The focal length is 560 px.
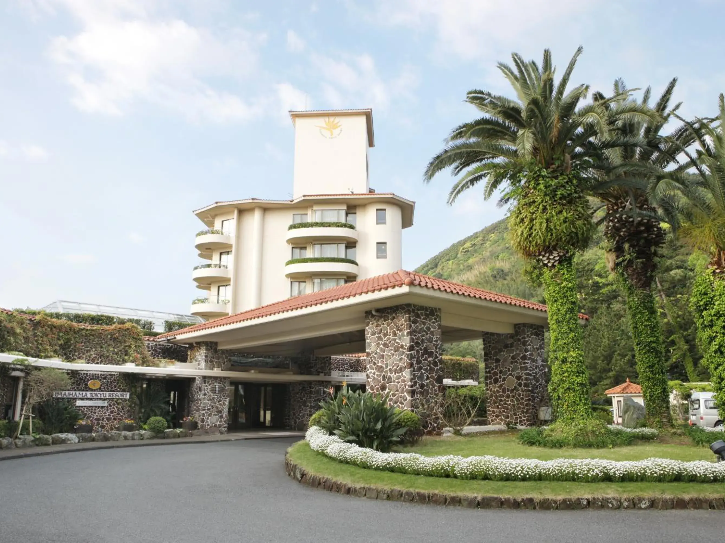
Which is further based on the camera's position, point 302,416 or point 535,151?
point 302,416

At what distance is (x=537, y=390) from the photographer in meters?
18.8

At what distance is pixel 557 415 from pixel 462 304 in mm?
3964

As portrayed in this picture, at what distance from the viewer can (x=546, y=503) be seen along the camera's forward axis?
26.8ft

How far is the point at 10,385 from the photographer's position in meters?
18.4

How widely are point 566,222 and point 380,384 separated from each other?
6.57m

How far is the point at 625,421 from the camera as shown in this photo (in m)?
17.3

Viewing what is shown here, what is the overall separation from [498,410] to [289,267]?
24.7 meters

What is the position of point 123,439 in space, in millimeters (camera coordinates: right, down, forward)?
(-8382, 5883, 19715)

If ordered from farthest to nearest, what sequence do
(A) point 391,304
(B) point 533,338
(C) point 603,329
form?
1. (C) point 603,329
2. (B) point 533,338
3. (A) point 391,304

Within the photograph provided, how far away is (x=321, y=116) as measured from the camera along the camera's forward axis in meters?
46.6

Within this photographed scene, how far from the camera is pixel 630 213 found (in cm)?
1653

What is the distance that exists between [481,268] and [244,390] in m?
47.1

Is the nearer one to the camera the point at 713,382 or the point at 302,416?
the point at 713,382

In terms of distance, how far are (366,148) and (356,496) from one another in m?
39.3

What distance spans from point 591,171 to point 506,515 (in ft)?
40.9

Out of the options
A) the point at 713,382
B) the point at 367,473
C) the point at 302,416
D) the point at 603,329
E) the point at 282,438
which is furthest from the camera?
the point at 603,329

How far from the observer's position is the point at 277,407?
29239 mm

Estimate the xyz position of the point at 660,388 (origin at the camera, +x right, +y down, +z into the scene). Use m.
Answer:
(8.59, 3.37, 16.33)

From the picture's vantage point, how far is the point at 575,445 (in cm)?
1257

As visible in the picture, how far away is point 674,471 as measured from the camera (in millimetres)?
9031

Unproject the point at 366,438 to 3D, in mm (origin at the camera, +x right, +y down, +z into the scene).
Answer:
(75, 3591, 12165)

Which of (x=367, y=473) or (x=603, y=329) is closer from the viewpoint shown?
(x=367, y=473)
